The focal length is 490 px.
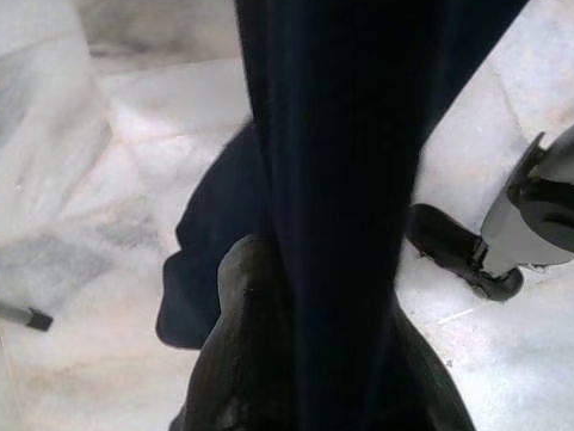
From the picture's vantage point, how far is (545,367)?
2.305ft

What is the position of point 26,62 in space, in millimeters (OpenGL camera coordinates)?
(-444, 261, -794)

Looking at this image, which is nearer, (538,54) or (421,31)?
(421,31)

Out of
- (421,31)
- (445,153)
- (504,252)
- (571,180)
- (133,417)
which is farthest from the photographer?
(445,153)

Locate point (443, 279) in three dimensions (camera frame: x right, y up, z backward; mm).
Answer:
(228, -95, -724)

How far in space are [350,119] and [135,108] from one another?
0.76 metres

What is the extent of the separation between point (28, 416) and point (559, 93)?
95.8 cm

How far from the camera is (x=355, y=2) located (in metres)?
0.08

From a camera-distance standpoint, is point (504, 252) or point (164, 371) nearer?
point (504, 252)

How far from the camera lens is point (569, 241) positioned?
1.349 feet

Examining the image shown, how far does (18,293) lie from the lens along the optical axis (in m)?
0.71

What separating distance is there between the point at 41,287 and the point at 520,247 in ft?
2.11

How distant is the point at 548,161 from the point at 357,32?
1.210ft

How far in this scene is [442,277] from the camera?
0.72m

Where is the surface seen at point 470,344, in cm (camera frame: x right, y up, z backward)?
(26.0, -18.3, -70.3)

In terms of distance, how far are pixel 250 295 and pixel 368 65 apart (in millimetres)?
42

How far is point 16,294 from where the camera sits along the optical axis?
70.5 centimetres

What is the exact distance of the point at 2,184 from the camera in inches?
29.24

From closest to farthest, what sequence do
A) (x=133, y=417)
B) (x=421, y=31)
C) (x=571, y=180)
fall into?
(x=421, y=31), (x=571, y=180), (x=133, y=417)

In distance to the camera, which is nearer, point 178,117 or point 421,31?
point 421,31

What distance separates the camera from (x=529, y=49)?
822 millimetres

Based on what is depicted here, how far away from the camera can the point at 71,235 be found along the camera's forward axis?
2.390ft

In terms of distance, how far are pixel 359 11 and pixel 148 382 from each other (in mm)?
701
